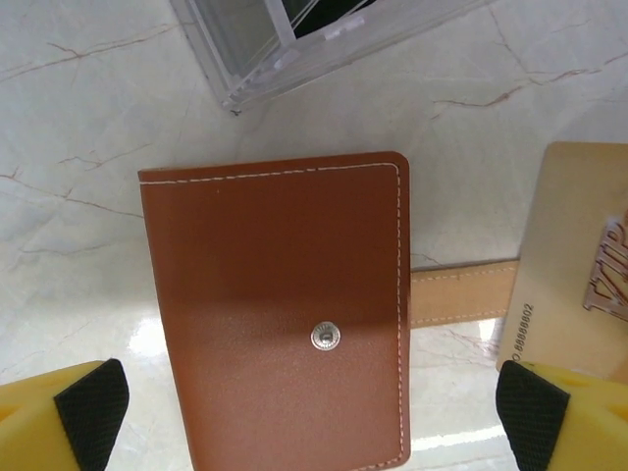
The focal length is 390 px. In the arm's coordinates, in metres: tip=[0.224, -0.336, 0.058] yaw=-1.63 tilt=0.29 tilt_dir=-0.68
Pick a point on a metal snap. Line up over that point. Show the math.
Metal snap: at (326, 334)
Spot straight below the gripper: (298, 338)
Error right in the picture ≈ 0.009 m
Error up in the picture ≈ 0.001 m
Picture right, in the arm's axes = (cos(yaw), sin(yaw)) = (cos(-1.63), sin(-1.63)) = (-0.059, -0.998)
Picture up, in the arm's axes = (-sin(yaw), cos(yaw)) = (0.998, -0.059)
Move = error right × picture right + error up × picture up = 0.009 × (-0.059, -0.998) + 0.001 × (0.998, -0.059) = (0.000, -0.009) m
Target = tip + move = (0.224, -0.336) + (0.000, -0.009) = (0.224, -0.345) m
Length of the move = √(0.000² + (-0.009)²) = 0.009 m
Already lined up (within 0.02 m)? 0.009 < 0.02, so yes
